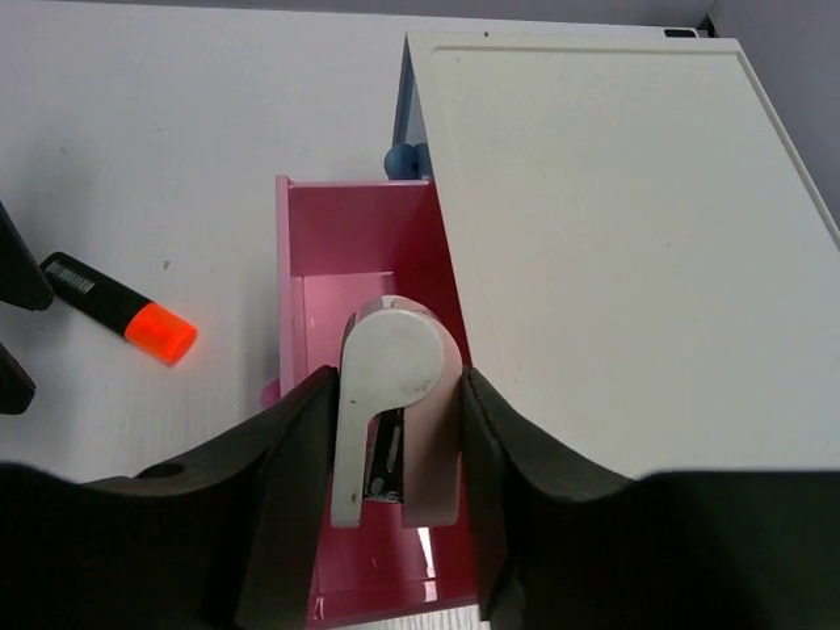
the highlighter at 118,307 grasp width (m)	0.026
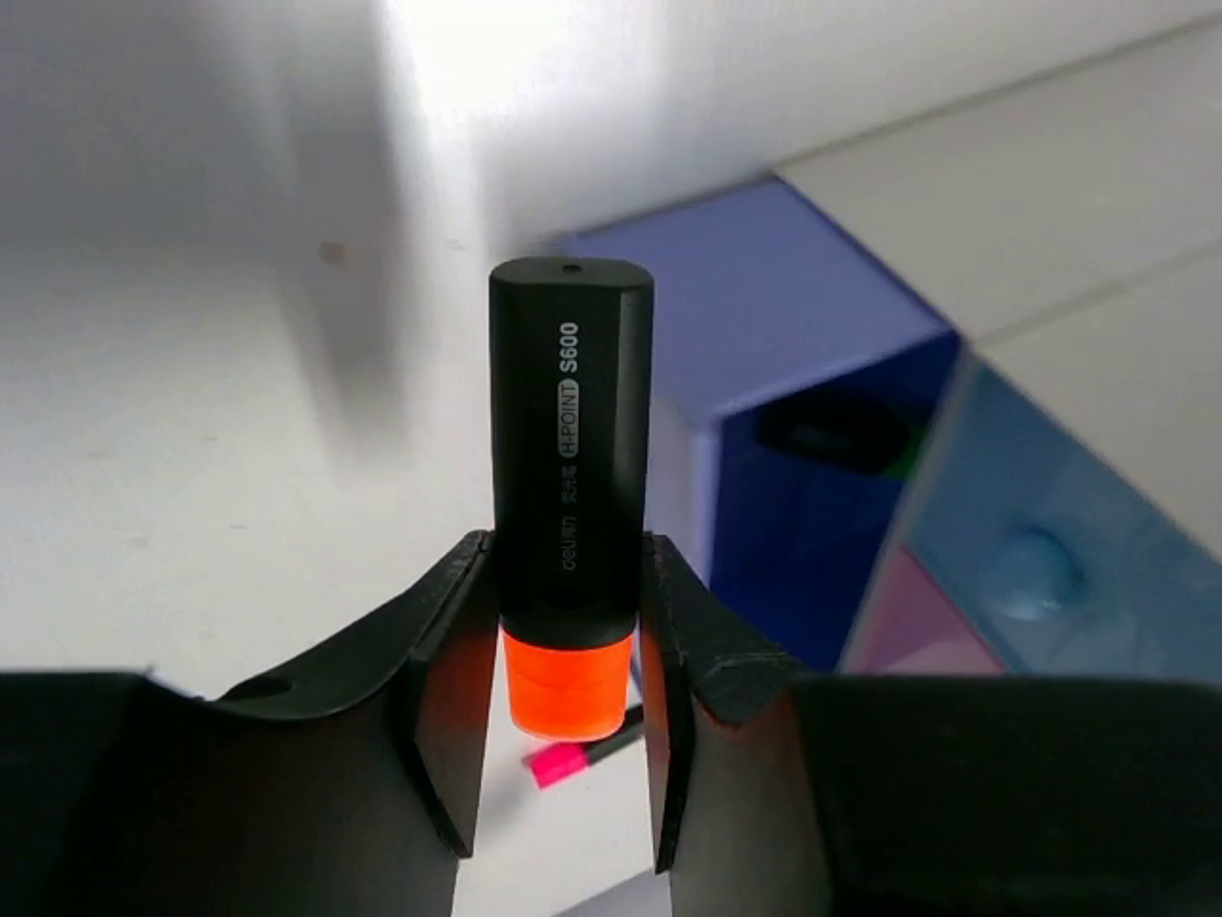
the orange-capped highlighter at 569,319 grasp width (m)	0.025
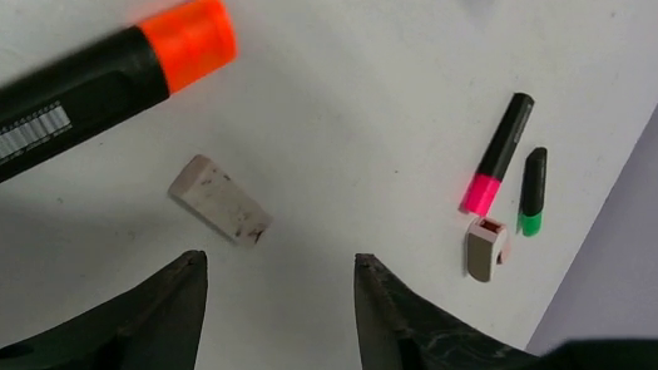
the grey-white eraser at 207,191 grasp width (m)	0.021
